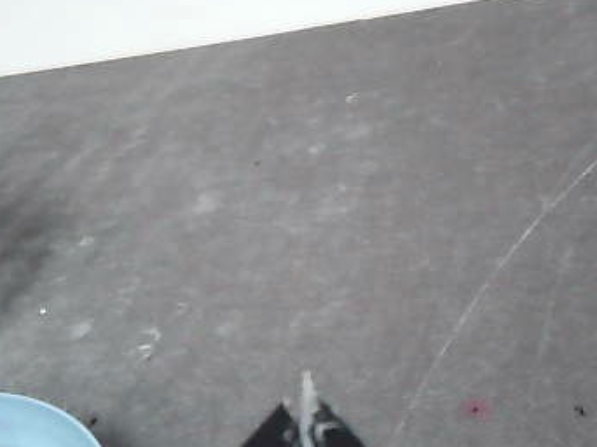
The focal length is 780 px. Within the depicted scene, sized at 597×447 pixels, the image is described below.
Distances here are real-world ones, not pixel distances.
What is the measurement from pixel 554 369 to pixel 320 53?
45.2 centimetres

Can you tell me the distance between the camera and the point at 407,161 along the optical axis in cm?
48.3

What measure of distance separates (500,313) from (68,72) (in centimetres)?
59.2

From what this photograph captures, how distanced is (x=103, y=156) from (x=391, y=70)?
0.232 metres

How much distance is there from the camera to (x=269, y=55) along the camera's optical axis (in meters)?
0.722

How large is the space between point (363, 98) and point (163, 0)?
0.282 m

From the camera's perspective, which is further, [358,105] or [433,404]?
[358,105]

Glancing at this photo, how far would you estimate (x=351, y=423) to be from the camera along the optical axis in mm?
300

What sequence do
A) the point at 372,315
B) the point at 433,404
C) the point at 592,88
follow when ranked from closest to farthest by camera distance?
the point at 433,404 → the point at 372,315 → the point at 592,88

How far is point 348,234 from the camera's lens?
1.386 feet

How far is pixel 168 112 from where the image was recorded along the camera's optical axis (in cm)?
64.4

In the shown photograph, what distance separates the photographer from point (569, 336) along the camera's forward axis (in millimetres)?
317

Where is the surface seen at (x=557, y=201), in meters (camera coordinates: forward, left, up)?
(0.407, -0.134, 0.011)

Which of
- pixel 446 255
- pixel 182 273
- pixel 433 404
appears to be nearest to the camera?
pixel 433 404

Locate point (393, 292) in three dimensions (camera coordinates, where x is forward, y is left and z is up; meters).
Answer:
(0.369, -0.045, -0.033)

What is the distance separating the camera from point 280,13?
2.500 feet

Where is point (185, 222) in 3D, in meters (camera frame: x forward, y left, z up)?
(0.473, 0.068, 0.000)

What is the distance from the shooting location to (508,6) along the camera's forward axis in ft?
2.319

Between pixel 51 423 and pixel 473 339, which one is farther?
pixel 473 339

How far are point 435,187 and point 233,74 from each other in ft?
0.999

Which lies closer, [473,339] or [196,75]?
[473,339]

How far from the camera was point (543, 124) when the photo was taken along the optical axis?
1.602ft

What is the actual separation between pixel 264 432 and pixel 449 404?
19.8 cm
